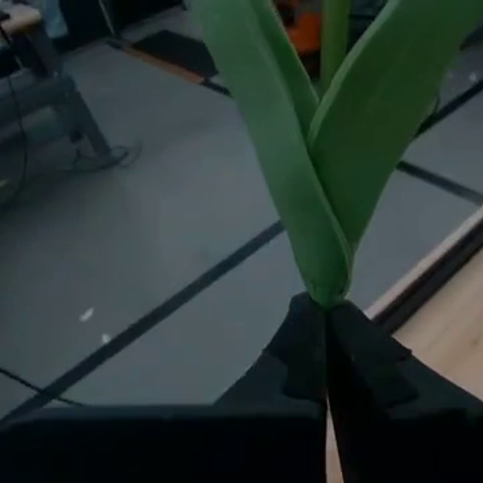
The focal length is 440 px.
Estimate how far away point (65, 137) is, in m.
2.945
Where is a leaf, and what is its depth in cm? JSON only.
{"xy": [379, 95], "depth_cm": 9.5}
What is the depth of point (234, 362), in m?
1.472
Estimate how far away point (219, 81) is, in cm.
313.8
